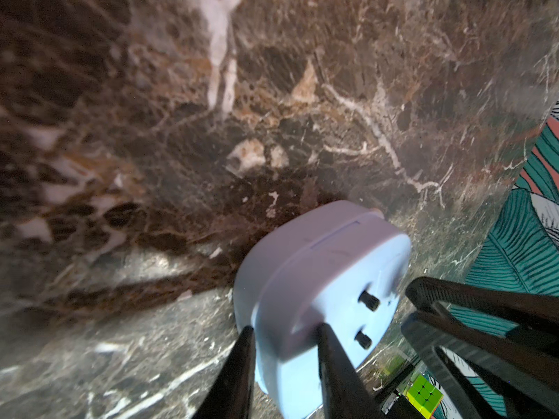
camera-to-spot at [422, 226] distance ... 24 cm
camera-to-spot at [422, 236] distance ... 25 cm
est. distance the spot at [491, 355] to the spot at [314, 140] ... 11 cm
